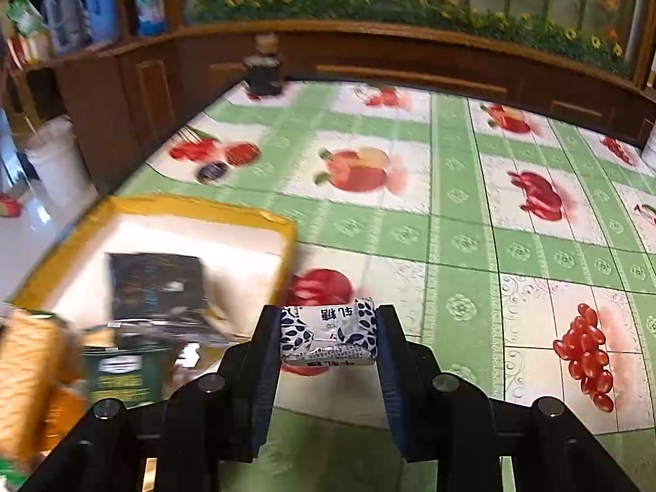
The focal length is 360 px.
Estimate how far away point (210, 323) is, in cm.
17.8
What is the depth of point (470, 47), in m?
1.001
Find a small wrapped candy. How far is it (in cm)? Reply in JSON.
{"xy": [329, 333], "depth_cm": 11.4}
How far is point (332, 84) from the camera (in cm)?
55.1
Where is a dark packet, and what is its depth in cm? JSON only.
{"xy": [157, 283], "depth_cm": 18.6}
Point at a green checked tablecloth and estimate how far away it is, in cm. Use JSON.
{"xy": [461, 220], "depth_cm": 30.9}
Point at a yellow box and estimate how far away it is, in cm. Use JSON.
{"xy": [206, 208], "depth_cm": 26.0}
